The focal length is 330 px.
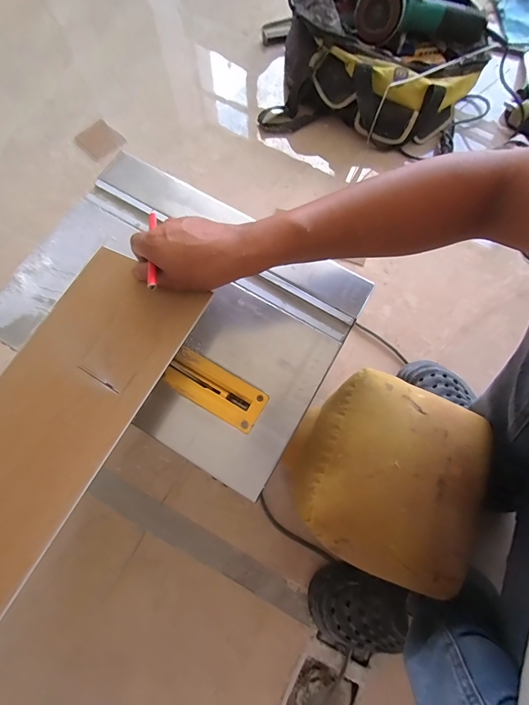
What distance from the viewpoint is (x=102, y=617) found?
1.803ft

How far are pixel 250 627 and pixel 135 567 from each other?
225 millimetres

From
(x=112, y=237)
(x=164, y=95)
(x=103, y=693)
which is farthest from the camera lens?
(x=164, y=95)

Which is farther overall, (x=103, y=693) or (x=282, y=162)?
(x=282, y=162)

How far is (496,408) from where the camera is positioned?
410 millimetres

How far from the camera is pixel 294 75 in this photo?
75.8 cm

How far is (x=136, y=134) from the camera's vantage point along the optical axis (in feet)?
2.582

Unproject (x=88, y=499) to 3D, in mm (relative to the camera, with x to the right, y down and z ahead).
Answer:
(-318, 266, 590)

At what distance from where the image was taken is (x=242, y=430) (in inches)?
14.32

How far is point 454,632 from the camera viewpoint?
1.185ft

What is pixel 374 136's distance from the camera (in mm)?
777

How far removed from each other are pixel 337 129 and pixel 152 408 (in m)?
0.813

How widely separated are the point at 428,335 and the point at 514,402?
0.366 metres

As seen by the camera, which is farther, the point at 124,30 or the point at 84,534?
the point at 124,30

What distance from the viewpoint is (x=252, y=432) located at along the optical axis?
36.4cm

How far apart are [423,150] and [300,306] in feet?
2.187

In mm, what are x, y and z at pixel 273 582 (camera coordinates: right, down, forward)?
(16, 405, 573)

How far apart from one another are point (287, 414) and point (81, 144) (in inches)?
33.73

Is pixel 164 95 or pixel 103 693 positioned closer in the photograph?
pixel 103 693

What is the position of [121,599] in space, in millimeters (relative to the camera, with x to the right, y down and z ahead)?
(-247, 426, 561)

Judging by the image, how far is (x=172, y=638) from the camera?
55.3 centimetres

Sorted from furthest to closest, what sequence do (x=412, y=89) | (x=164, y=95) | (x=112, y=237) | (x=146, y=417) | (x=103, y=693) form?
(x=164, y=95), (x=412, y=89), (x=103, y=693), (x=112, y=237), (x=146, y=417)

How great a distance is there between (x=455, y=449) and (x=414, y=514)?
9.3 centimetres
